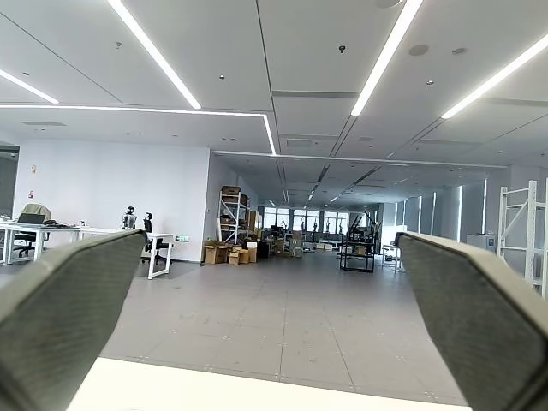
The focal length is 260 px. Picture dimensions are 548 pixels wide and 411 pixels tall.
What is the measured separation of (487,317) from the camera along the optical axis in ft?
0.180

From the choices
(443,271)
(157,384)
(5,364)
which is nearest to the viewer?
(5,364)

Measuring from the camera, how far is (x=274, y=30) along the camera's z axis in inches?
76.20

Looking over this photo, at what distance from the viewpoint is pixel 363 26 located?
6.039 feet

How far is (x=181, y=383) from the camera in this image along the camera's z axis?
0.412m

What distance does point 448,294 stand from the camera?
0.220ft

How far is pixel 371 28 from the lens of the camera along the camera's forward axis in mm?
1851

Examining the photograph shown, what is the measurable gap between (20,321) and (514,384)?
94 millimetres

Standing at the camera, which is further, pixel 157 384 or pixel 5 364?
pixel 157 384

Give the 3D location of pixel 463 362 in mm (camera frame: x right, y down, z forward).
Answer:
(46, 34, 62)

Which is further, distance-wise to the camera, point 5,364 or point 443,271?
point 443,271

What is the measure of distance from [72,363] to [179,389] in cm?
41.9

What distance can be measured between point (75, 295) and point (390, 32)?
7.963 feet

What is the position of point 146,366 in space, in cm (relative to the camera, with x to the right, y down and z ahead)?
(-21.9, 25.3, 45.2)

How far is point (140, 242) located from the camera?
0.091 meters

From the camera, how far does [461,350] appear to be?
0.063m

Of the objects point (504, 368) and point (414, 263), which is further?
point (414, 263)

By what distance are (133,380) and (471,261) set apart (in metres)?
0.507

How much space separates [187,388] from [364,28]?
7.605ft

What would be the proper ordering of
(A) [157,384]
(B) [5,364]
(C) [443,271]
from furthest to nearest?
(A) [157,384] > (C) [443,271] > (B) [5,364]

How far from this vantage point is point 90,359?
0.214 feet

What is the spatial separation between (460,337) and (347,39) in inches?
94.60

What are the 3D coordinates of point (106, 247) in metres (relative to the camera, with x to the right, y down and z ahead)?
(-0.045, 0.008, 0.071)
